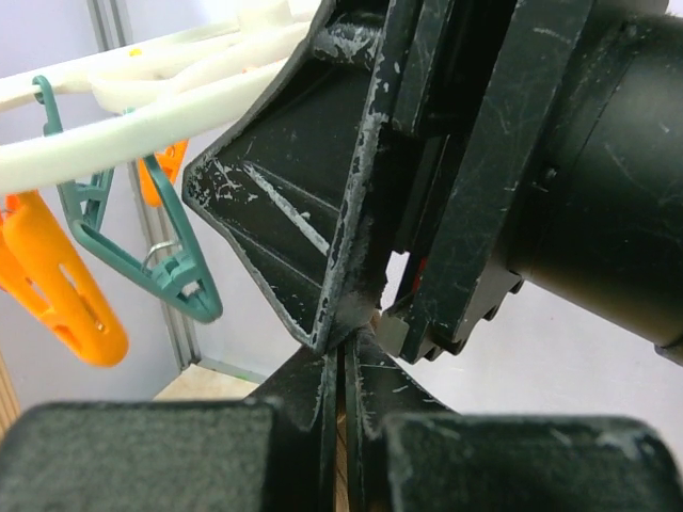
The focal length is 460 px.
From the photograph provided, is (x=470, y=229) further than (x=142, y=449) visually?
Yes

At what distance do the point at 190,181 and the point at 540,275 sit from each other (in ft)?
0.34

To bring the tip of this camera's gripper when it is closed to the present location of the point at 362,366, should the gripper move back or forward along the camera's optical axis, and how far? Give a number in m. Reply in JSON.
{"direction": "back", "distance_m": 0.057}

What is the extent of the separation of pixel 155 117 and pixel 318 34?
0.07 meters

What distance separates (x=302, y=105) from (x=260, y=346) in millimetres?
646

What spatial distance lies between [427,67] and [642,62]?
0.04 m

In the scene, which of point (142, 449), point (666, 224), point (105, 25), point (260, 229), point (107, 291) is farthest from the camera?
point (107, 291)

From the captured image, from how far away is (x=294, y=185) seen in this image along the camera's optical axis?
4.49 inches

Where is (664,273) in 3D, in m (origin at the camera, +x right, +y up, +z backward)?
(0.050, -0.003, -0.070)

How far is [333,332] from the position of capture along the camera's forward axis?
10.5 centimetres

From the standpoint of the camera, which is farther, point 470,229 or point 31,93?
point 31,93

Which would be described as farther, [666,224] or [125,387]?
[125,387]

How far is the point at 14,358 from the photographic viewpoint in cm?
54.2

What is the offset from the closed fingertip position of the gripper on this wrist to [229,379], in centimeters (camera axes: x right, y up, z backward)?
(-17.4, -17.2, -56.6)

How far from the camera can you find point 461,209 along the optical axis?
7.9 cm

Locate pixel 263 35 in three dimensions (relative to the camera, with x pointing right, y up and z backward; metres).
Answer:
(-0.032, 0.091, -0.189)

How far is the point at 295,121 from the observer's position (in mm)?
107

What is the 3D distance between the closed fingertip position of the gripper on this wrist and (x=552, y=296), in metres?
0.41

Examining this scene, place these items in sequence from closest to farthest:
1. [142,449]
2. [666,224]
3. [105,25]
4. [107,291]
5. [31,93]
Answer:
[142,449]
[666,224]
[31,93]
[105,25]
[107,291]

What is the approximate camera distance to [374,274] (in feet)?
0.35

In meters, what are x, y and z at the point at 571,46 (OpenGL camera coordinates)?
(0.032, 0.029, -0.064)

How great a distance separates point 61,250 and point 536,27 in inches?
5.38

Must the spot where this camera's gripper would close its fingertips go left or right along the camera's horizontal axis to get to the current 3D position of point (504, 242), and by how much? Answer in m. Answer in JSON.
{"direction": "right", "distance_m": 0.028}

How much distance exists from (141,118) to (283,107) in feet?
0.16

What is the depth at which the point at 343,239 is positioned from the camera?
0.09 meters

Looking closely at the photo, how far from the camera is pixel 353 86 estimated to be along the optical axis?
93 mm

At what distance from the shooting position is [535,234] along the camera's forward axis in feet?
0.27
